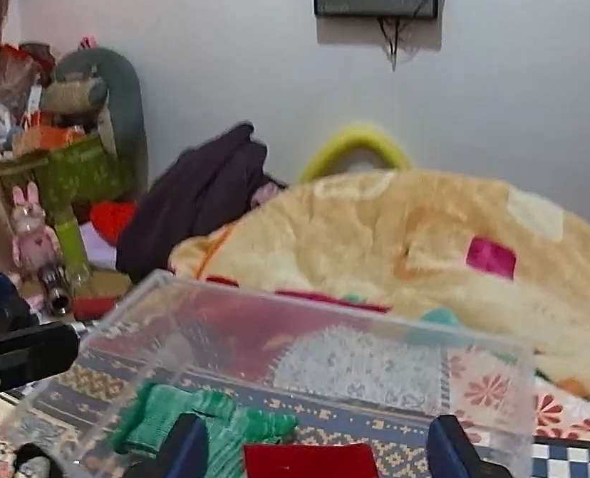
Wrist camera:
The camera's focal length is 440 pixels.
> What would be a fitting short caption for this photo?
Clear plastic bin in a cluttered room
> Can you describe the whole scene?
A clear plastic container sits in front of the camera on patterned fabric, with a crumpled green cloth and a red item seen around it. Behind it are a big cream and orange blanket and a heap of dark fabric against a pale wall. Assorted belongings are piled up on the left, including a pink rabbit figure.
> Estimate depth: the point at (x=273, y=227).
812mm
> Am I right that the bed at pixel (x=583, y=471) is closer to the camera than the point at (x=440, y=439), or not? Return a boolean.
false
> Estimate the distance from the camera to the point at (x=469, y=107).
1359mm
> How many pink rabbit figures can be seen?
One
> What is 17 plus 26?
43
